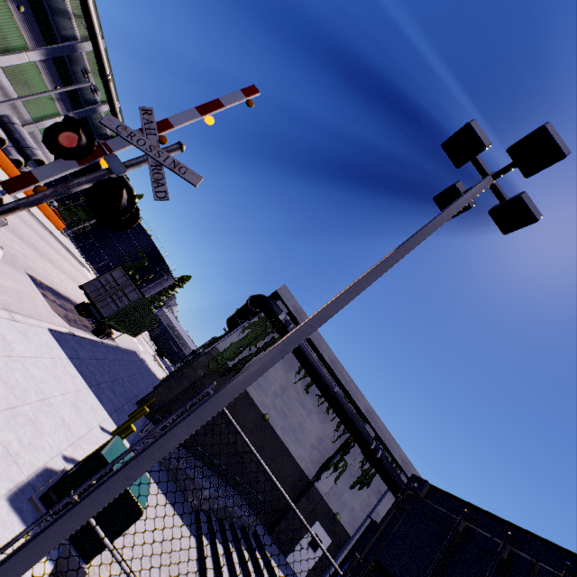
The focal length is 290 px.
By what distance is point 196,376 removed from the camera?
1627 centimetres

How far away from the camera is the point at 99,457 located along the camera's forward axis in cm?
494

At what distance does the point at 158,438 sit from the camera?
3010 millimetres

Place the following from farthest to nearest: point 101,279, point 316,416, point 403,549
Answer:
point 316,416, point 101,279, point 403,549

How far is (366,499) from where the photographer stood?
18.1 meters

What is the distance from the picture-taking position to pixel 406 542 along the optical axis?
8.66ft

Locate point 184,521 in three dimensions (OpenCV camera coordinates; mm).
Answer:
(-3736, 8362, 10352)

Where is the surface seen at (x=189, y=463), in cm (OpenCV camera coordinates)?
(-480, 852, 1402)

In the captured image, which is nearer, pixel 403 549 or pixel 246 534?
pixel 403 549

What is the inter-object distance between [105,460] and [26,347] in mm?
5017

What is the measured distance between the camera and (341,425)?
744 inches

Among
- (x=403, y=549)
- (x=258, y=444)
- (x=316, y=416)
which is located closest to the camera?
(x=403, y=549)

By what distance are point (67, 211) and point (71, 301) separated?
52.7m

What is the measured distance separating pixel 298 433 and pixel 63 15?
42071mm

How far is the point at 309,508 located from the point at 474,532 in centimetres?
1784

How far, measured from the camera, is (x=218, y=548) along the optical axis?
1004 cm

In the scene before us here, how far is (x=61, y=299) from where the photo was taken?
53.7 ft

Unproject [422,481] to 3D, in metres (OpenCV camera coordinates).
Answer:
(1.40, 2.02, 3.02)

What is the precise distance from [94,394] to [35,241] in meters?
16.8

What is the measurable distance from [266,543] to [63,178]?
72.8m

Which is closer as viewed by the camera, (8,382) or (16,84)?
(8,382)

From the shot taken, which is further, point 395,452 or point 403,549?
point 395,452

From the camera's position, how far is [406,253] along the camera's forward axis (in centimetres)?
470
